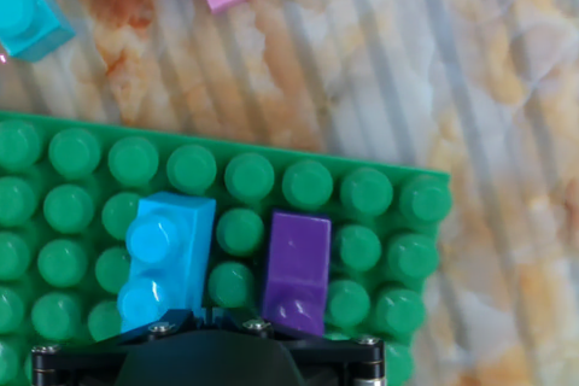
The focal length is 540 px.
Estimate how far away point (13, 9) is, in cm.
26.8
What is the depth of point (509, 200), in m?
0.34
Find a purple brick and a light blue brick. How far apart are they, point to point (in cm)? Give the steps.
Purple brick: pixel (298, 251), depth ≈ 28.6 cm
Light blue brick: pixel (22, 18), depth ≈ 26.8 cm
Offset across the image ≈ 18.1 cm
Depth offset = 28.6 - 26.8 = 1.8 cm
Distance = √(offset across the image² + depth offset²) = √(18.1² + 1.8²) = 18.2 cm
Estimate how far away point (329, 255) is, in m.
0.31
